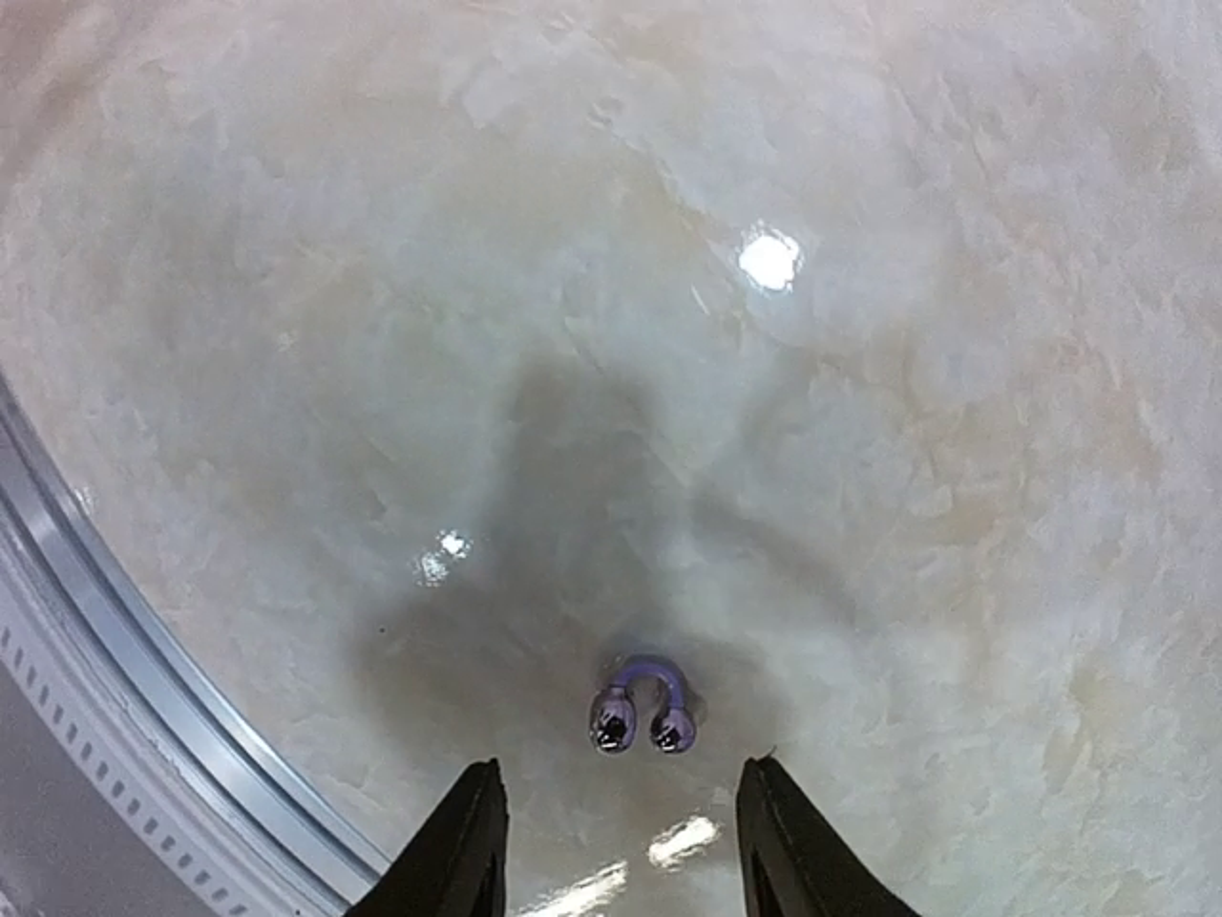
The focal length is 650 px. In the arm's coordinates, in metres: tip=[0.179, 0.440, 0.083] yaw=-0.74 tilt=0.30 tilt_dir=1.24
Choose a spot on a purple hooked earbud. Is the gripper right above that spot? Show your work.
Purple hooked earbud: pixel (613, 715)
Spot straight below the gripper: (653, 613)
Error right in the image ≈ -0.010 m
Error up in the image ≈ -0.025 m
Image right, in the arm's axes = (cos(yaw), sin(yaw)) = (cos(-0.74), sin(-0.74)) = (0.738, -0.674)
Image up, in the arm's axes = (-sin(yaw), cos(yaw)) = (0.674, 0.738)
Move = error right × image right + error up × image up = -0.010 × (0.738, -0.674) + (-0.025) × (0.674, 0.738) = (-0.024, -0.012) m
Target = tip + move = (0.179, 0.440) + (-0.024, -0.012) = (0.155, 0.428) m
Length of the move = √((-0.024)² + (-0.012)²) = 0.027 m
Lined up (within 0.02 m)? 0.027 ≥ 0.02, so no
